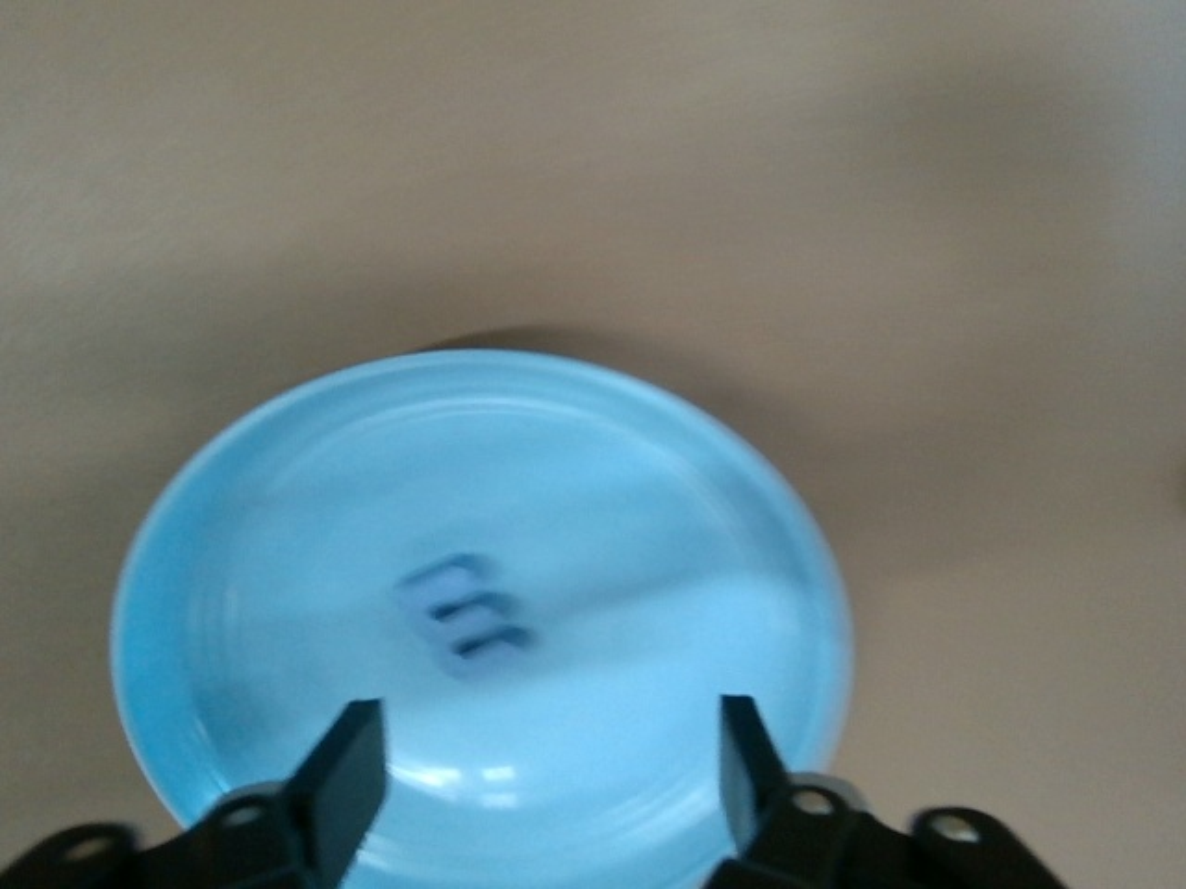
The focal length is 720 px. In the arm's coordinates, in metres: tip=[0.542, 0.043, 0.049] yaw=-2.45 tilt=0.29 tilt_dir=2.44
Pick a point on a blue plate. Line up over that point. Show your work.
Blue plate: at (516, 547)
Going straight down, the gripper lands at: (553, 596)
Gap right in the image ≈ -0.011 m
Gap up in the image ≈ 0.017 m
Image right, in the arm's axes = (cos(yaw), sin(yaw)) = (cos(-2.45), sin(-2.45)) = (-0.770, -0.638)
Image up, in the arm's axes = (-sin(yaw), cos(yaw)) = (0.638, -0.770)
Move = gap right · image right + gap up · image up = -0.011 · (-0.770, -0.638) + 0.017 · (0.638, -0.770) = (0.019, -0.006) m
Goal = tip + move = (0.542, 0.043) + (0.019, -0.006) = (0.561, 0.037) m
Length of the move = √(0.019² + (-0.006)²) = 0.01992 m
Lined up before moving (within 0.02 m)? 0.01992 < 0.02, so yes
